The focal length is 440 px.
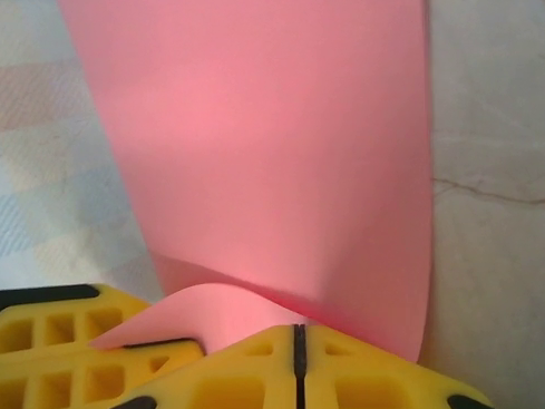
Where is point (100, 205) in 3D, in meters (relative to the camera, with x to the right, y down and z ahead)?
(-0.068, 0.000, 0.177)

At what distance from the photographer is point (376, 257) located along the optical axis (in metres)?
0.080

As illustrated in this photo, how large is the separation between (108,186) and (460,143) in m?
0.136

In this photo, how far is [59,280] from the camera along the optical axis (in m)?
0.276

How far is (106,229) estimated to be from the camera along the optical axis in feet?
0.594

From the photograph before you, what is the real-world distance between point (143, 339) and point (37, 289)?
0.039 meters

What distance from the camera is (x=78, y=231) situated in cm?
21.1

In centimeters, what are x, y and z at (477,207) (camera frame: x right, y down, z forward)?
(3.0, 0.0, 6.2)

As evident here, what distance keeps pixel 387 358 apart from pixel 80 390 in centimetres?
9.0

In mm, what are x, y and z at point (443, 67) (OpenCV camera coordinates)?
(24, -19, 59)

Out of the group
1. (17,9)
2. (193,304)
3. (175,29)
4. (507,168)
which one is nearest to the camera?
(507,168)

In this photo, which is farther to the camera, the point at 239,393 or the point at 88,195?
the point at 88,195

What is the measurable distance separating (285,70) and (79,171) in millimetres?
130

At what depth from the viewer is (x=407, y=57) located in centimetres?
6.2

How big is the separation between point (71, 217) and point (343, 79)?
0.178 m

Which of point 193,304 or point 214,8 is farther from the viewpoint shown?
point 193,304

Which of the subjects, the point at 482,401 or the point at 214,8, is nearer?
the point at 482,401

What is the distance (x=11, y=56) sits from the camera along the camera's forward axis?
19.7cm

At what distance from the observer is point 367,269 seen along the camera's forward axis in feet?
0.271

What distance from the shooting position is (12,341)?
0.135 meters

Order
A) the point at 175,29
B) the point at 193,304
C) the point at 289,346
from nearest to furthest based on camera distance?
the point at 289,346 → the point at 175,29 → the point at 193,304

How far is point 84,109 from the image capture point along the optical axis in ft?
0.515
